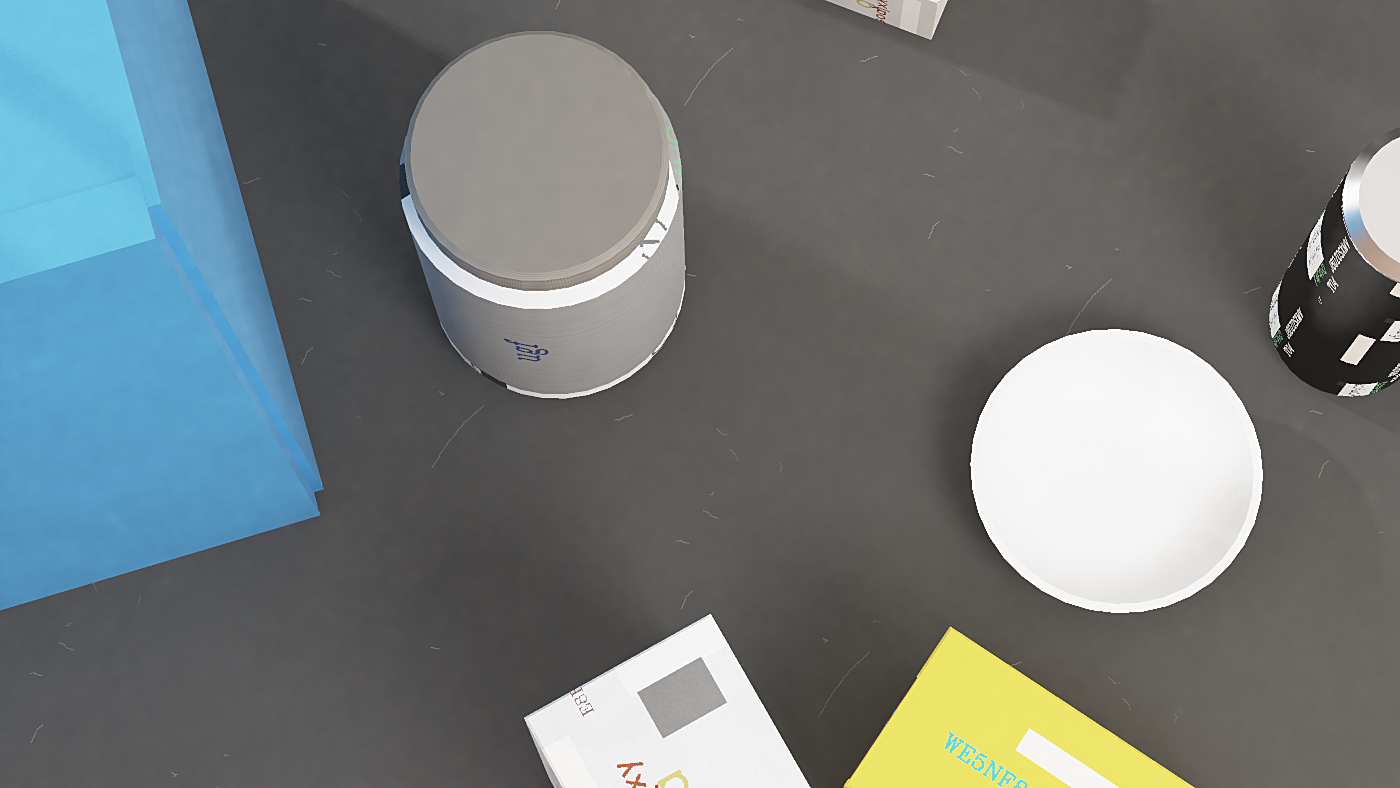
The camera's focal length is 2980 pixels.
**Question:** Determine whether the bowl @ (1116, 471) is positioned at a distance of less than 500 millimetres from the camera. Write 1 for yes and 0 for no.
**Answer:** 0

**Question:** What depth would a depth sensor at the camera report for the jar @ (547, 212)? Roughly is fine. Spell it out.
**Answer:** nine hundred three millimetres

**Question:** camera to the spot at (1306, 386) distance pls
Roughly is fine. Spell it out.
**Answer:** one thousand twenty-five millimetres

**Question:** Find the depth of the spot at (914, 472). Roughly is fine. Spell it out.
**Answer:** one thousand eighteen millimetres

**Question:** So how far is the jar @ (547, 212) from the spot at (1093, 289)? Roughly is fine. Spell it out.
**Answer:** two hundred twenty-six millimetres

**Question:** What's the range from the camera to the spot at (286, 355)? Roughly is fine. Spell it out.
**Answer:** one thousand thirty-one millimetres

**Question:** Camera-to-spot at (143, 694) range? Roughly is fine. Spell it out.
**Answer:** one thousand millimetres

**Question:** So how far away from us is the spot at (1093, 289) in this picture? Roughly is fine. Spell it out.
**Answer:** one thousand thirty-five millimetres

